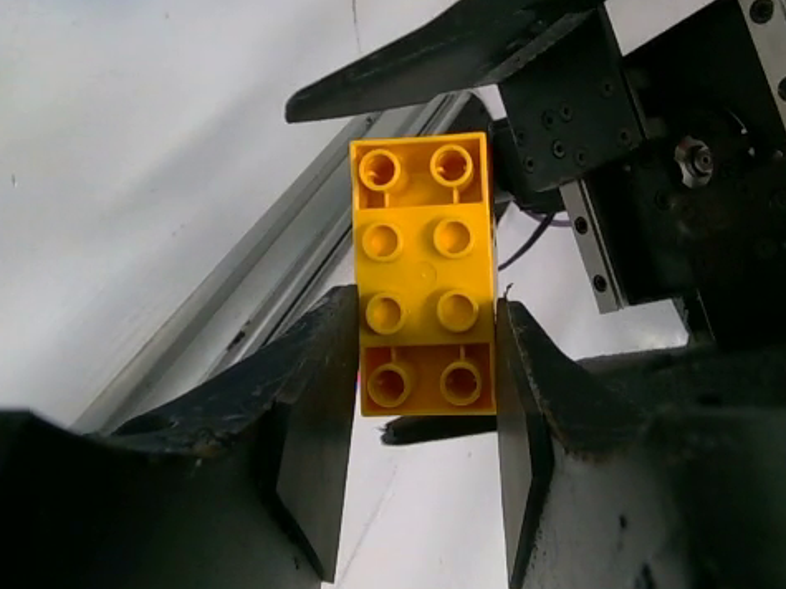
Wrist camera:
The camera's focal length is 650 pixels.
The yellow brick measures 3.1 centimetres across.
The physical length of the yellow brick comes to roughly 6.2 centimetres.
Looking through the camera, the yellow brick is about 15.2 centimetres away.
